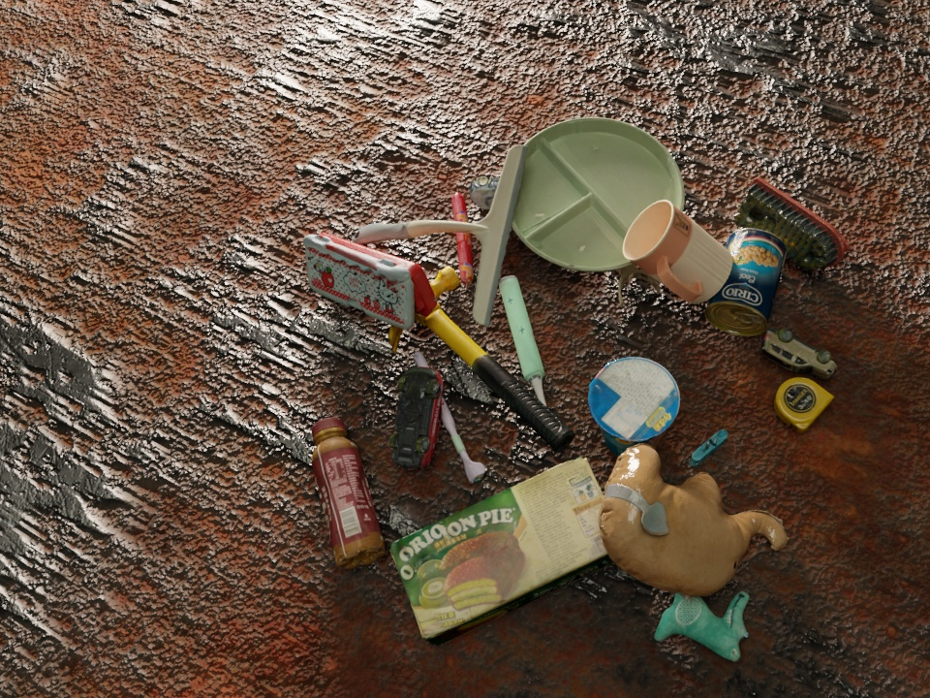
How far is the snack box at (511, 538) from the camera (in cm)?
97.9
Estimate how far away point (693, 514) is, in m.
0.895
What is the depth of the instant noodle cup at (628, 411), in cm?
100.3
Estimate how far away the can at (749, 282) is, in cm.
107.5
